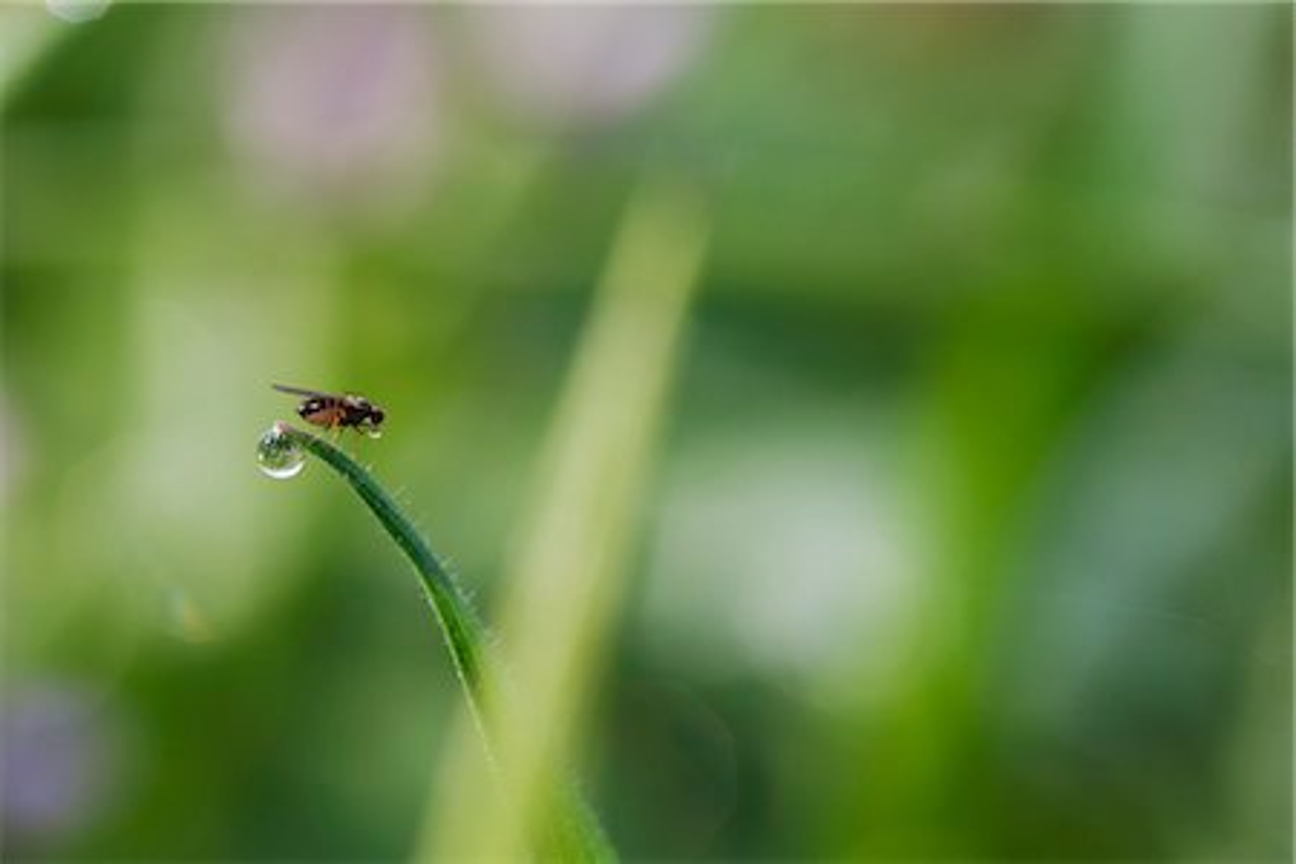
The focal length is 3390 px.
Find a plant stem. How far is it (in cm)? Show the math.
Location: (419, 557)
Edge pixels: (286, 424), (479, 712)
Apparent size = √((479 - 286)² + (712 - 424)²) = 347 px
Real size ≈ 1.2 cm
Distance from the camera = focal length · real size / apparent size = 3390 · 1.2 / 347 = 11.7 cm
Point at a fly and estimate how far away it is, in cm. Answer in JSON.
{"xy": [338, 410], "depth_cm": 16.3}
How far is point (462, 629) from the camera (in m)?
0.117
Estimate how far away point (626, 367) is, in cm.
20.0
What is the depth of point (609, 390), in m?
0.197
